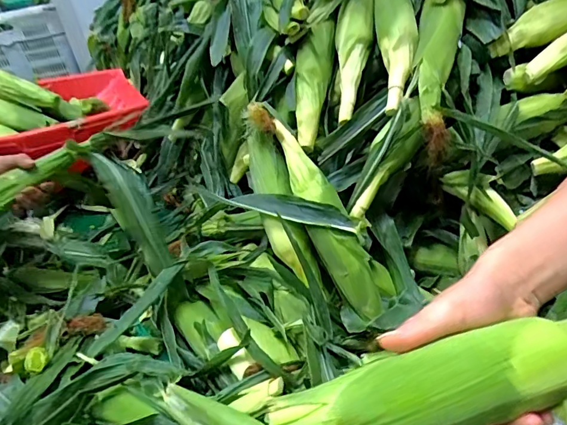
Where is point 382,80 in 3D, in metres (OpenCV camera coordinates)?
(0.159, -0.211, 0.688)

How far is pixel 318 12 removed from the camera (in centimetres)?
68.1

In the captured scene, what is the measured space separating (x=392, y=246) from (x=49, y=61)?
1782mm

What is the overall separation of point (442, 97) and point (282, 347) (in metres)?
0.383

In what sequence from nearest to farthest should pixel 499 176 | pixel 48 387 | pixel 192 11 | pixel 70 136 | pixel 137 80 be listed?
pixel 48 387 < pixel 499 176 < pixel 192 11 < pixel 70 136 < pixel 137 80

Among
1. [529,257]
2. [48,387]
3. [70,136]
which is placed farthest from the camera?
[70,136]

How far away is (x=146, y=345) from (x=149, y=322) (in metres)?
0.053

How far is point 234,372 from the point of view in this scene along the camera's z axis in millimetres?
536

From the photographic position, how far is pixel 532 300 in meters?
0.314

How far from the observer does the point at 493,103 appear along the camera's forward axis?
1.984ft

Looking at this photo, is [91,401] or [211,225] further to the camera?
[211,225]

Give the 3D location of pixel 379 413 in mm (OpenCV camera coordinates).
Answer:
(53, 111, 236)

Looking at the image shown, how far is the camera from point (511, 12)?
626mm

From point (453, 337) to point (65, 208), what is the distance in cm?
95.6

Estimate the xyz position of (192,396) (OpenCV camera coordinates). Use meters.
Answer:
(-0.103, 0.207, 0.481)

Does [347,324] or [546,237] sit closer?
[546,237]

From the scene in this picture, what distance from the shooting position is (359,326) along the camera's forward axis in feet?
1.711

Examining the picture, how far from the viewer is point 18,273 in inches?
29.42

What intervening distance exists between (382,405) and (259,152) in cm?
47.4

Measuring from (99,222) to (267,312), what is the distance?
0.586 m

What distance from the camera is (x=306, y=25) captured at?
0.659 meters

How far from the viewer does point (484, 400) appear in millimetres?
243

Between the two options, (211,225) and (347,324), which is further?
(211,225)
